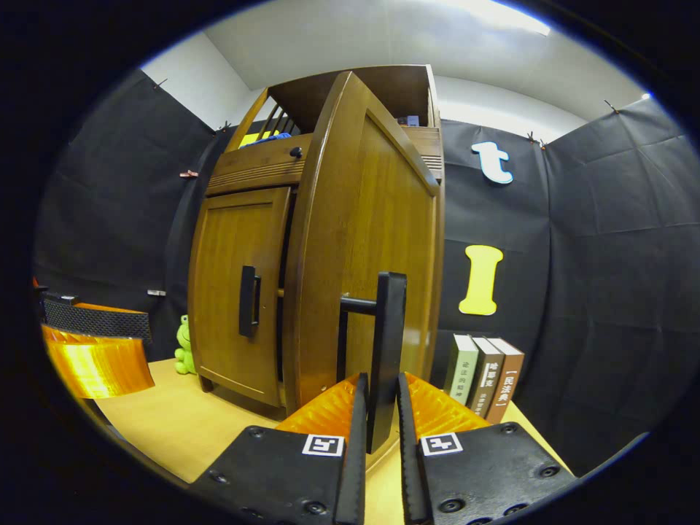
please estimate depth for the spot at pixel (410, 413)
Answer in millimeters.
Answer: 80mm
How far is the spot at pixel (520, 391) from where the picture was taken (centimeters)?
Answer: 68.1cm
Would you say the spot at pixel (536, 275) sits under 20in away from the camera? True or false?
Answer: false
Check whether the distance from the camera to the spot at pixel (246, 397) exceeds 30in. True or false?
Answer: false
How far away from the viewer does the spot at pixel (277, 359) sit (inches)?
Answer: 16.4in
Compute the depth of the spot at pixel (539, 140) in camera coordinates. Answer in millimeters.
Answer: 775mm
